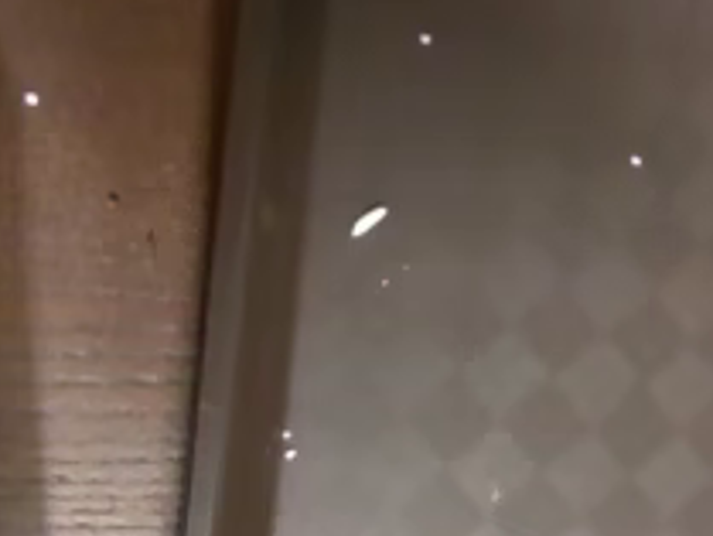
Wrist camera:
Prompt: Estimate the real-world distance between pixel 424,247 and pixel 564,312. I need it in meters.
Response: ~0.029 m

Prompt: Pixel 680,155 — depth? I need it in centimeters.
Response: ~20.2 cm

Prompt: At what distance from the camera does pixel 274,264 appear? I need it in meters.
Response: ~0.195 m

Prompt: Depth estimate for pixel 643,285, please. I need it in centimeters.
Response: ~20.3 cm

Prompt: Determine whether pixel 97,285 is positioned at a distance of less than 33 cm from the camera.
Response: yes

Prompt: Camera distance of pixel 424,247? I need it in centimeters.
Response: ~19.8 cm

